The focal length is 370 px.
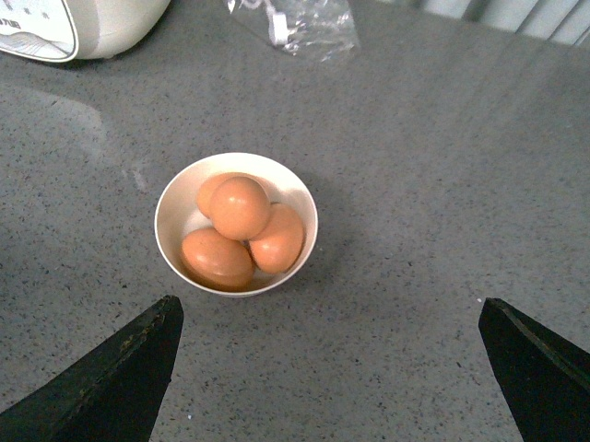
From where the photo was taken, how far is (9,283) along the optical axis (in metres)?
0.273

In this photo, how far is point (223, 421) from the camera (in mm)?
246

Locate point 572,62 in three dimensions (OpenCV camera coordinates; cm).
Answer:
(38.9, -23.0, 51.2)

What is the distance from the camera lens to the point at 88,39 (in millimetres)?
339

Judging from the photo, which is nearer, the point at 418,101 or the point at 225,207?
the point at 225,207

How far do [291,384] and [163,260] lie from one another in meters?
0.139

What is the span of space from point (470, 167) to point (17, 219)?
0.428m

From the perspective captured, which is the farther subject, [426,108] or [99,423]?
[426,108]

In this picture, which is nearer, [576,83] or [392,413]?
[392,413]

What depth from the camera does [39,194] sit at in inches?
12.24

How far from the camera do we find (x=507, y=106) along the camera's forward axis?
0.448 meters

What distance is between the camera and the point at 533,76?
484mm

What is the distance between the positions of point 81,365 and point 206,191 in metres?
0.228

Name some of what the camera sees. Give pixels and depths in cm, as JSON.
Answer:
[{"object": "bowl", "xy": [171, 207], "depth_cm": 27.9}]

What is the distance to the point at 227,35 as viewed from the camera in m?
0.446

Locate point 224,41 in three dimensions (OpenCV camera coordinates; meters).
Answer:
(-0.085, -0.221, 0.438)

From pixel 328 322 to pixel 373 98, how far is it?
0.268 metres

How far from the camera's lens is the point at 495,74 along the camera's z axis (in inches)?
18.75
